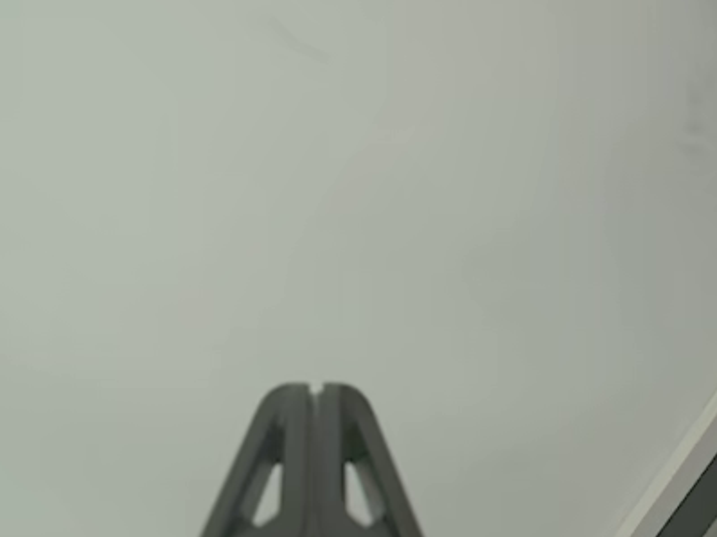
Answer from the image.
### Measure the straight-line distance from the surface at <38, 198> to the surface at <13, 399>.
159 millimeters

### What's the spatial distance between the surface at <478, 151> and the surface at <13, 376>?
361 millimeters

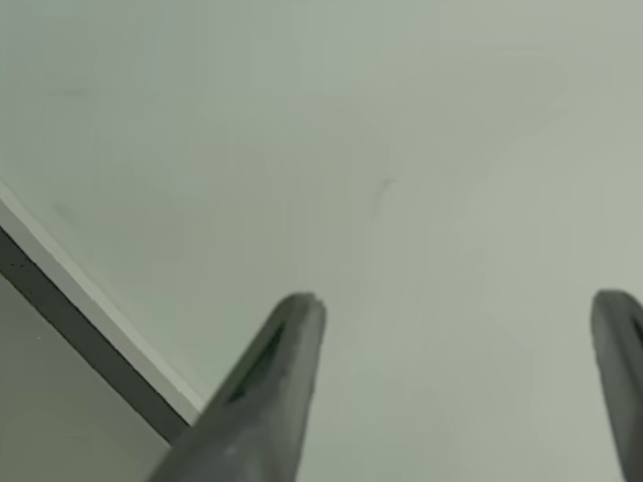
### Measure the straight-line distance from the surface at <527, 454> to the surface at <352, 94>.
443 millimeters

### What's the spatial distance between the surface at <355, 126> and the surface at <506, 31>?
151 millimeters

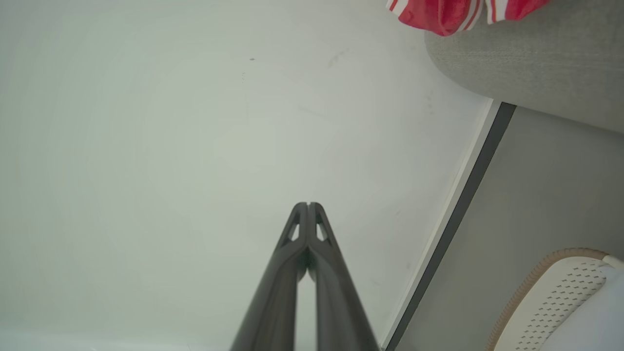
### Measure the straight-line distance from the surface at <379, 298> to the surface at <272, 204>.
535 millimeters

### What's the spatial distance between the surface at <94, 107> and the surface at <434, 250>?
953 millimeters

